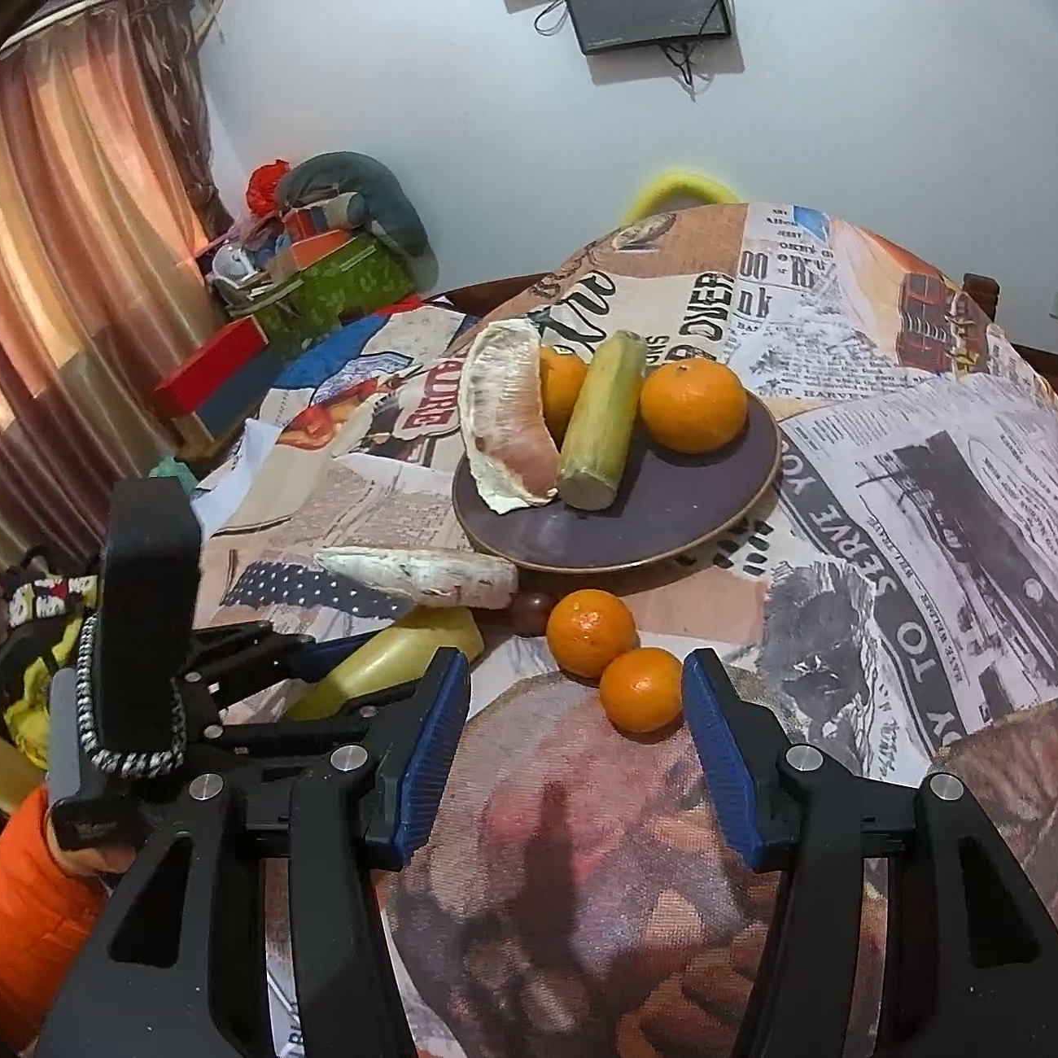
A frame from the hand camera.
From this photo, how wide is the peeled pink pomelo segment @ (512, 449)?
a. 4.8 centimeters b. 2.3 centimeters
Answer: a.
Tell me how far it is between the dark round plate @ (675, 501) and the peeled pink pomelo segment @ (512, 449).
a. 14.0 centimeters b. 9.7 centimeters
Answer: b.
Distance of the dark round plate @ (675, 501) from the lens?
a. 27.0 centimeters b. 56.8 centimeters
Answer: a.
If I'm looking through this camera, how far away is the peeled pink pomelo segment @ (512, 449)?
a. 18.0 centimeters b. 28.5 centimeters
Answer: b.
